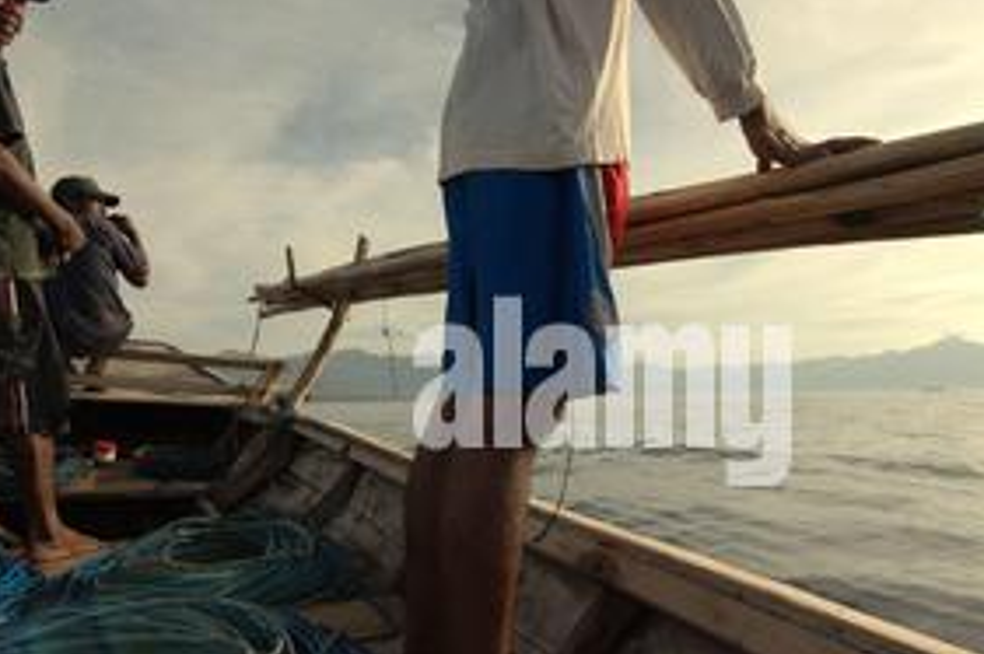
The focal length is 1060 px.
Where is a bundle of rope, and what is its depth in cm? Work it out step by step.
Position in the image: (222, 564)
Opposite edges: (54, 585), (358, 561)
Span in pixels = sqrt((358 - 54)^2 + (585 - 561)^2) = 305 px
True span ≈ 75.6 cm
Depth = focal length * true span / span in pixels = 1060 * 75.6 / 305 = 262.7 cm
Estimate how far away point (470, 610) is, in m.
1.507
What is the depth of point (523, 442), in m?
1.541
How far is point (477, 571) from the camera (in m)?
1.501
